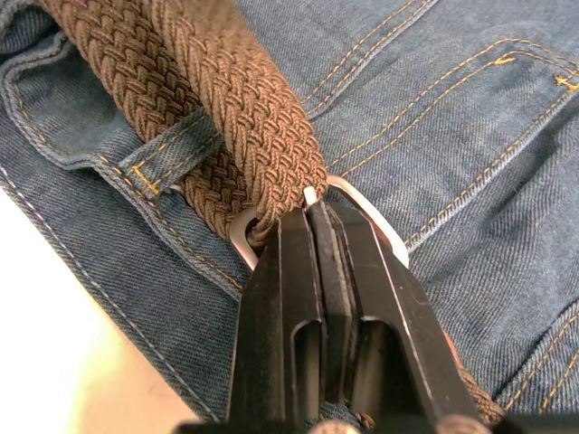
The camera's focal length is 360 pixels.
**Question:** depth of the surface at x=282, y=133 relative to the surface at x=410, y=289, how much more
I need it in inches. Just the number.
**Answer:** 1.1

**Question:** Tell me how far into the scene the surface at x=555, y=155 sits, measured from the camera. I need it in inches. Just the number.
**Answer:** 4.7

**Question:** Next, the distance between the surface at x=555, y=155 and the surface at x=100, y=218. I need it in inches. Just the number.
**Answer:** 6.0

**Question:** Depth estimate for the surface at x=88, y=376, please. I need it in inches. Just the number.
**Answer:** 3.9

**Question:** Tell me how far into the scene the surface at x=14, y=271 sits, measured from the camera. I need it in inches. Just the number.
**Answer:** 4.2

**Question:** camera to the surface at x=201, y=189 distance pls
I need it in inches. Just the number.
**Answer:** 4.2

